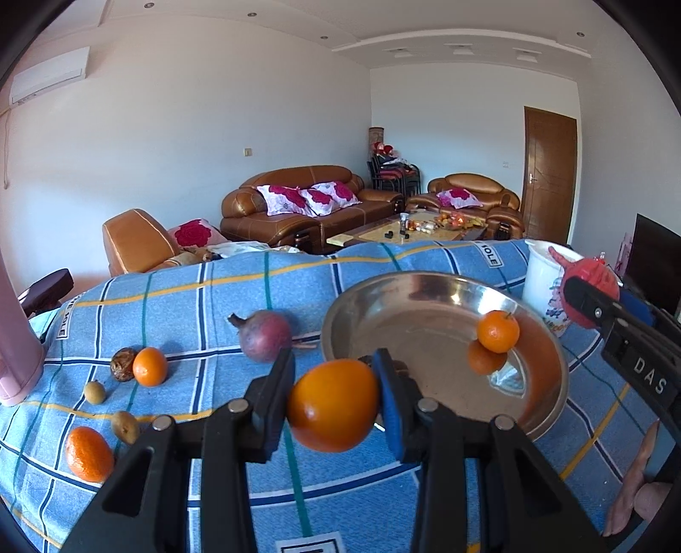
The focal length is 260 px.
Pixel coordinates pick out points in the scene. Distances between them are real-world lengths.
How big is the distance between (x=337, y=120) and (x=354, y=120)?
0.435m

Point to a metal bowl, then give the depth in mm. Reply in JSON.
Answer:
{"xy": [426, 315], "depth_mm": 281}

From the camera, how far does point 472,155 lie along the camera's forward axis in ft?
10.371

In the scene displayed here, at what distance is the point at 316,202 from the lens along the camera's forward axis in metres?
2.438

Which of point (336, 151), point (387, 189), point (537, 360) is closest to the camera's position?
point (537, 360)

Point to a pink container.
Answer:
[17, 340]

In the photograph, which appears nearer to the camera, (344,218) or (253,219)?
(253,219)

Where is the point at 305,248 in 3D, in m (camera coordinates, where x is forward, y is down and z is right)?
(2.112, -0.350, -0.222)

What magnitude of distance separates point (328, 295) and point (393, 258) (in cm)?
10.0

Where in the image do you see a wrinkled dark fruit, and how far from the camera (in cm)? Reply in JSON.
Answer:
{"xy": [124, 364], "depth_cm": 19.6}

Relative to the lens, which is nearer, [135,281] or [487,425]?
[487,425]

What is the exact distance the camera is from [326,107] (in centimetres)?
302.3

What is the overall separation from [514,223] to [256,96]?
326.7cm

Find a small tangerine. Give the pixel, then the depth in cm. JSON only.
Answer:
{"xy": [498, 331], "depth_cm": 21.4}

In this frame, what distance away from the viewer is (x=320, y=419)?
0.269ft

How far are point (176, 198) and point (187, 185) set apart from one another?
0.169 meters

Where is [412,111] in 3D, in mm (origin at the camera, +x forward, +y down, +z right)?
(3391, -2941, 1300)

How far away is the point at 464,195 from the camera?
2.869 m

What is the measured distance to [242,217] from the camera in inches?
88.54

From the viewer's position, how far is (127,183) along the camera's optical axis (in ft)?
5.084

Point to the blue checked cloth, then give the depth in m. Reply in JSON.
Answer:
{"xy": [192, 298], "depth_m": 0.263}

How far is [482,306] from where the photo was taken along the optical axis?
0.273m

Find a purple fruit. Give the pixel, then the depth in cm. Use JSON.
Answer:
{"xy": [266, 336], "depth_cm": 21.5}
